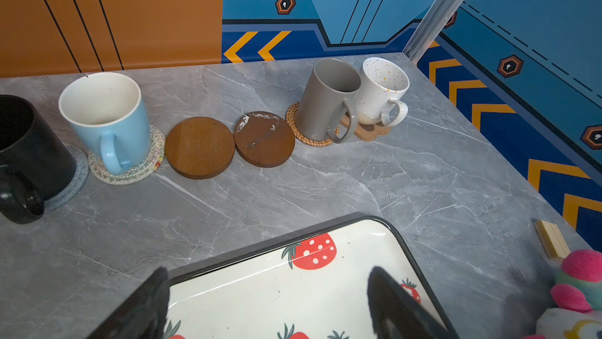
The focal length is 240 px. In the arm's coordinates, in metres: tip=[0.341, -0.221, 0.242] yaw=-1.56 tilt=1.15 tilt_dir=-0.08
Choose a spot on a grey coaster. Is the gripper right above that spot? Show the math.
Grey coaster: at (62, 197)
Going straight down, the gripper lands at: (227, 327)
Gap right in the image: about -0.223 m
Gap up in the image: about 0.126 m
Image right, in the arm's axes = (cos(yaw), sin(yaw)) = (cos(-1.56), sin(-1.56)) = (0.011, -1.000)
Image up, in the arm's axes = (-sin(yaw), cos(yaw)) = (1.000, 0.011)
Move = gap right * image right + gap up * image up = -0.223 * (0.011, -1.000) + 0.126 * (1.000, 0.011) = (0.124, 0.224) m
Goal = tip + move = (0.341, -0.221) + (0.124, 0.224) = (0.465, 0.003) m
Distance to move = sqrt(0.124^2 + 0.224^2) = 0.256 m
Lined up (within 0.02 m)? 0.256 >= 0.02, so no
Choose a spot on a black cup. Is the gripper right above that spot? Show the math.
Black cup: at (3, 129)
Going straight down, the gripper lands at: (227, 327)
Gap right in the image: about -0.283 m
Gap up in the image: about 0.174 m
Image right, in the arm's axes = (cos(yaw), sin(yaw)) = (cos(-1.56), sin(-1.56)) = (0.011, -1.000)
Image up, in the arm's axes = (-sin(yaw), cos(yaw)) = (1.000, 0.011)
Move = gap right * image right + gap up * image up = -0.283 * (0.011, -1.000) + 0.174 * (1.000, 0.011) = (0.171, 0.285) m
Goal = tip + move = (0.341, -0.221) + (0.171, 0.285) = (0.512, 0.064) m
Distance to move = sqrt(0.171^2 + 0.285^2) = 0.332 m
Lined up (within 0.02 m)? 0.332 >= 0.02, so no
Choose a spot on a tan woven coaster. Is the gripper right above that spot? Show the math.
Tan woven coaster: at (290, 119)
Going straight down, the gripper lands at: (227, 327)
Gap right in the image: about 0.091 m
Gap up in the image: about 0.305 m
Image right, in the arm's axes = (cos(yaw), sin(yaw)) = (cos(-1.56), sin(-1.56)) = (0.011, -1.000)
Image up, in the arm's axes = (-sin(yaw), cos(yaw)) = (1.000, 0.011)
Move = gap right * image right + gap up * image up = 0.091 * (0.011, -1.000) + 0.305 * (1.000, 0.011) = (0.306, -0.088) m
Goal = tip + move = (0.341, -0.221) + (0.306, -0.088) = (0.647, -0.309) m
Distance to move = sqrt(0.306^2 + (-0.088)^2) = 0.318 m
Lined up (within 0.02 m)? 0.318 >= 0.02, so no
